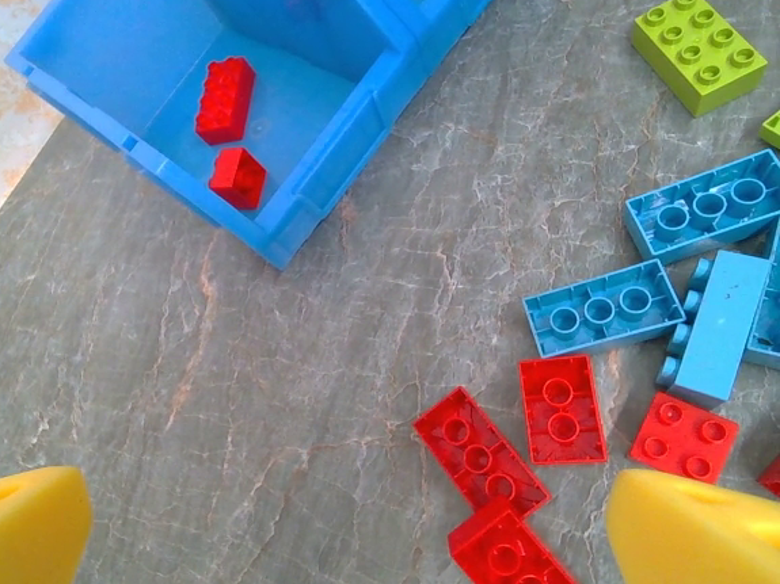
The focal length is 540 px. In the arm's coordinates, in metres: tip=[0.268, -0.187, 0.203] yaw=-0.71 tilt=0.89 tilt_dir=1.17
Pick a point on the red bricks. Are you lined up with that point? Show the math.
Red bricks: at (482, 449)
Where the gripper would land, going straight down: (483, 502)
Error right in the picture: about 0.000 m
Error up in the picture: about 0.023 m
Picture right, in the arm's axes = (cos(yaw), sin(yaw)) = (cos(-0.71), sin(-0.71)) = (0.758, -0.652)
Picture up, in the arm's axes = (-sin(yaw), cos(yaw)) = (0.652, 0.758)
Move = error right * picture right + error up * picture up = 0.000 * (0.758, -0.652) + 0.023 * (0.652, 0.758) = (0.015, 0.017) m
New position = tip + move = (0.268, -0.187) + (0.015, 0.017) = (0.283, -0.170) m
Distance to move = sqrt(0.015^2 + 0.017^2) = 0.023 m
Lined up (within 0.02 m)? 0.023 >= 0.02, so no
